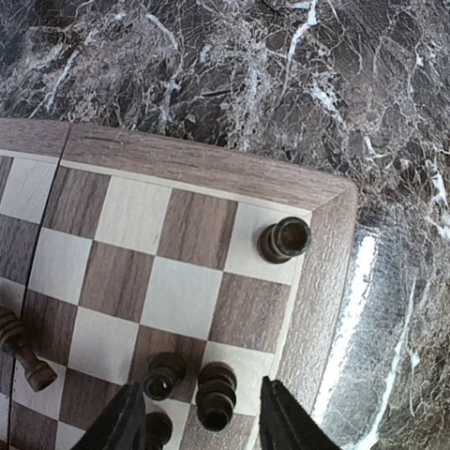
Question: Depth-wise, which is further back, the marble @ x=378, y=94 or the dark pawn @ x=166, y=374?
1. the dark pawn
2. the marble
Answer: 2.

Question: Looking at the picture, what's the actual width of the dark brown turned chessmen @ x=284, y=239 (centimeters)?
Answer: 1.3 centimeters

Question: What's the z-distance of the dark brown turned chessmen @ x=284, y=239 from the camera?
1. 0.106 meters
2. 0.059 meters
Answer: 1.

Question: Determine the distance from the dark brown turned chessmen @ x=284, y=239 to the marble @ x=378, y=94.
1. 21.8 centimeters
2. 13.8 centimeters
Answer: 2.

